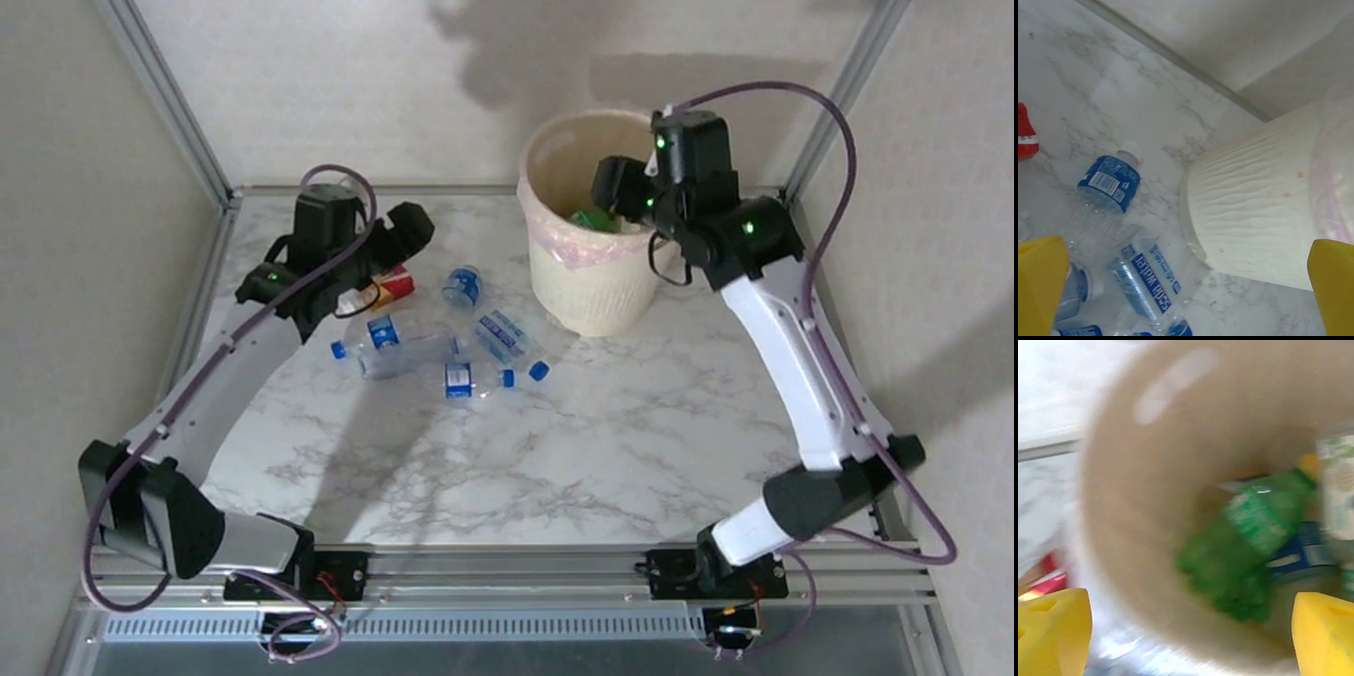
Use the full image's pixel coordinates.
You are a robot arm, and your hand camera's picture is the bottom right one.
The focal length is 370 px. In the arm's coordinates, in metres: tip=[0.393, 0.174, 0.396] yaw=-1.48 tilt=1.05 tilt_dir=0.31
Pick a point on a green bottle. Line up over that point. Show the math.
Green bottle: pixel (1255, 526)
Spot straight below the gripper: (1260, 651)
Error right in the image ~ -0.014 m
Error up in the image ~ 0.108 m
Image right, in the arm's axes = (cos(yaw), sin(yaw)) = (cos(-1.48), sin(-1.48)) = (0.091, -0.996)
Image up, in the arm's axes = (-sin(yaw), cos(yaw)) = (0.996, 0.091)
Move = error right * image right + error up * image up = -0.014 * (0.091, -0.996) + 0.108 * (0.996, 0.091) = (0.106, 0.024) m
Goal = tip + move = (0.393, 0.174) + (0.106, 0.024) = (0.499, 0.198) m
Length of the move = sqrt(0.106**2 + 0.024**2) = 0.109 m
Lined up before moving (within 0.02 m)? 0.109 >= 0.02, so no
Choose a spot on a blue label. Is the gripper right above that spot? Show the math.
Blue label: pixel (1302, 559)
Spot straight below the gripper: (1260, 651)
Error right in the image ~ 0.016 m
Error up in the image ~ 0.094 m
Image right, in the arm's axes = (cos(yaw), sin(yaw)) = (cos(-1.48), sin(-1.48)) = (0.091, -0.996)
Image up, in the arm's axes = (-sin(yaw), cos(yaw)) = (0.996, 0.091)
Move = error right * image right + error up * image up = 0.016 * (0.091, -0.996) + 0.094 * (0.996, 0.091) = (0.095, -0.007) m
Goal = tip + move = (0.393, 0.174) + (0.095, -0.007) = (0.488, 0.167) m
Length of the move = sqrt(0.095**2 + (-0.007)**2) = 0.095 m
Lined up (within 0.02 m)? 0.095 >= 0.02, so no
